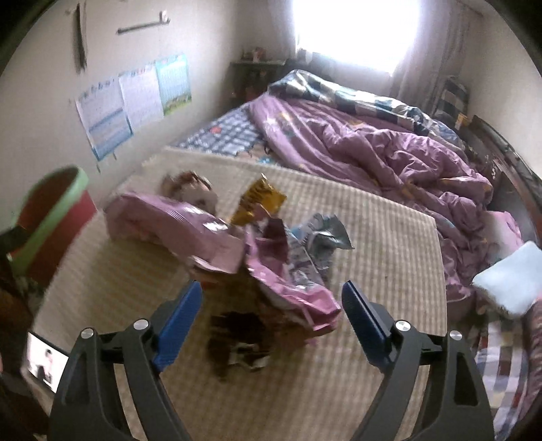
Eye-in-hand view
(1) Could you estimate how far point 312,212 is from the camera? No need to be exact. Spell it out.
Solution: Twenty-seven centimetres
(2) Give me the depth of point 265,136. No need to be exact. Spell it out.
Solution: One hundred four centimetres
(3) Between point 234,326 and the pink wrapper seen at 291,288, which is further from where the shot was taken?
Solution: Point 234,326
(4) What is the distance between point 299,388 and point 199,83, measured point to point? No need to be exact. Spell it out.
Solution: Two hundred forty-six centimetres
